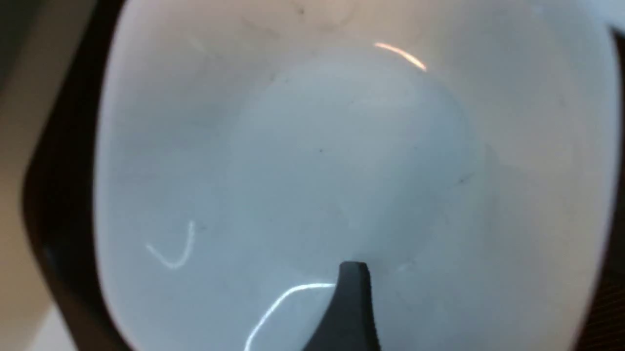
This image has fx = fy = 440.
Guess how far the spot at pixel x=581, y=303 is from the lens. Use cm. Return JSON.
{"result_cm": 11.3}
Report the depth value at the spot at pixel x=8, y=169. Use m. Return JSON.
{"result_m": 0.142}
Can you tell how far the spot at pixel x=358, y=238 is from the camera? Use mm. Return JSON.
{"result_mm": 131}
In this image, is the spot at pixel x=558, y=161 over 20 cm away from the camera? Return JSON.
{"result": false}
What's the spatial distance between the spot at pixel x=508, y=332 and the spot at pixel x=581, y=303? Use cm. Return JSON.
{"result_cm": 2.0}
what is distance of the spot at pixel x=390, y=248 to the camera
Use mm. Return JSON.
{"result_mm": 130}
